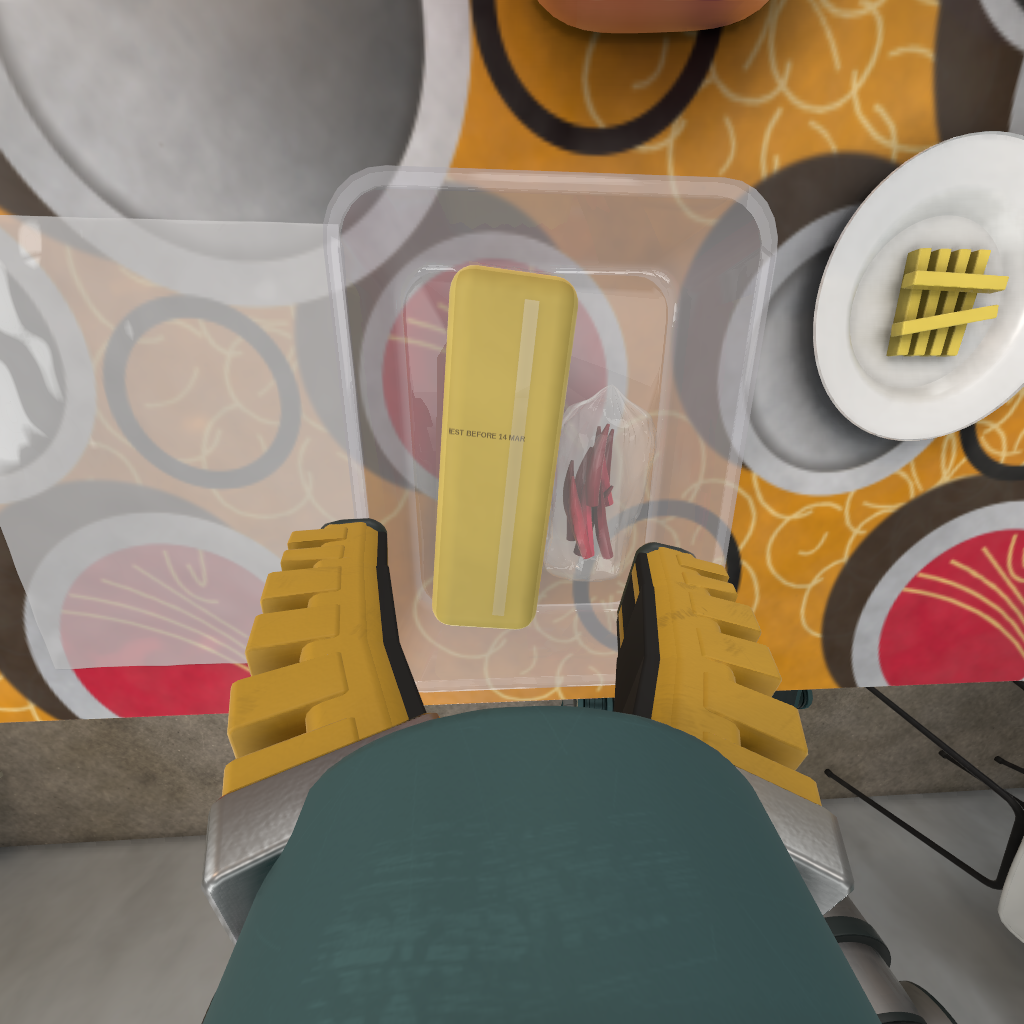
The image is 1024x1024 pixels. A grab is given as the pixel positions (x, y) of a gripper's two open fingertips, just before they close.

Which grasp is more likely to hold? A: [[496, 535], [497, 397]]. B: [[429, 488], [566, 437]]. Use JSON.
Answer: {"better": "B", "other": "too_narrow"}

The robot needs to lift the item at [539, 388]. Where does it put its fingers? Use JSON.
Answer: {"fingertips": [[425, 455], [566, 469]]}

